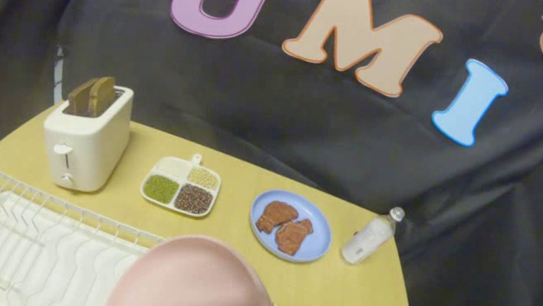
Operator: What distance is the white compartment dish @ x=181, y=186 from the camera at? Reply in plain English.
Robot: From the lens, the white compartment dish @ x=181, y=186 is about 23.6 inches away.
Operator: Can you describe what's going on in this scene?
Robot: A yellow table holds a white toaster with bread in it, a divided dish of small grains or beans, a blue plate with two brown pieces of food, and a clear bottle. A white rack and a round pink item are in the foreground. Behind the table hangs a dark cloth with big colorful letters on it.
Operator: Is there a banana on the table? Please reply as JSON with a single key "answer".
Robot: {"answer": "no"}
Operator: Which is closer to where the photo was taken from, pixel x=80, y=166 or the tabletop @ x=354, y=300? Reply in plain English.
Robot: Pixel x=80, y=166 and the tabletop @ x=354, y=300 differ in depth, and the closer of them is pixel x=80, y=166.
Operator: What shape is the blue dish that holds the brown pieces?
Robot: It is oval.
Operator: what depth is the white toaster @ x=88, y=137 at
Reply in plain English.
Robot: Judging by eye, the white toaster @ x=88, y=137 is 16.1 inches from the camera.
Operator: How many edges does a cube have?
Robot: Twelve edges
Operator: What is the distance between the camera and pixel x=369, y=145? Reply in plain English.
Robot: The depth of pixel x=369, y=145 is 31.1 inches.
